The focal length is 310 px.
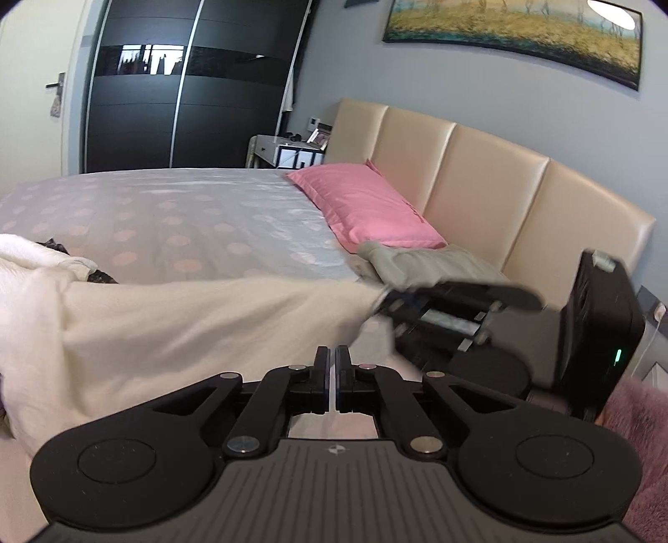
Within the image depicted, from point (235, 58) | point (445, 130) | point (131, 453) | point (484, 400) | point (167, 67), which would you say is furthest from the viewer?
point (235, 58)

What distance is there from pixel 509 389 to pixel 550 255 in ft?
3.536

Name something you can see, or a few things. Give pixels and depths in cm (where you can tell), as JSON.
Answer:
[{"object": "cream garment", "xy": [175, 330]}, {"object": "bed", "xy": [217, 213], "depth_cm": 105.1}]

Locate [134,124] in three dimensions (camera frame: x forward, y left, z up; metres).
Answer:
(1.809, 1.561, 1.196)

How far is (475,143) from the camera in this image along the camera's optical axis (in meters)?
1.128

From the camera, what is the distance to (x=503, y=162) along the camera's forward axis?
1.040 m

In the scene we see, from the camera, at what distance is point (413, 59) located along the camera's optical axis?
4.514 ft

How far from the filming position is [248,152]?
2387 millimetres

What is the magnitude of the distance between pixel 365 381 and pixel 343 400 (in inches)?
0.41

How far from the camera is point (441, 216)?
133.1 centimetres

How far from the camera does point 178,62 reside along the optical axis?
172.6 centimetres

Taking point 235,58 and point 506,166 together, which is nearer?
point 506,166

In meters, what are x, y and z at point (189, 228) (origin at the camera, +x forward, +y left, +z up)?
(0.905, 0.468, 0.162)

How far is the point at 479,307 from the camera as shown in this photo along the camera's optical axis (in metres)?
0.207

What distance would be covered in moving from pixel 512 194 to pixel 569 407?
113.4 cm

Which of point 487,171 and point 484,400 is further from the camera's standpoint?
point 487,171

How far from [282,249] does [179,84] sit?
1.987m

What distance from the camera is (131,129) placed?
1813 millimetres
